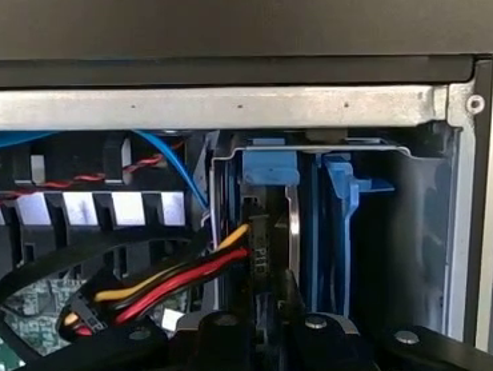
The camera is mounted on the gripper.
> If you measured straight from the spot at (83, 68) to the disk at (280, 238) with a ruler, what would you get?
8.0 centimeters.
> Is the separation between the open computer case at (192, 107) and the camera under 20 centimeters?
Yes.
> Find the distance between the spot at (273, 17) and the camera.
13.2 centimeters.
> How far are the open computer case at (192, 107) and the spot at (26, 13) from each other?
5.0 centimeters.
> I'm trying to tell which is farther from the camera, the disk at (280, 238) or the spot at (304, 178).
The spot at (304, 178).
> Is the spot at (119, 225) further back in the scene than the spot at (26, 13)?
Yes.
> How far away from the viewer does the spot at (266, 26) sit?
13.3 centimeters.
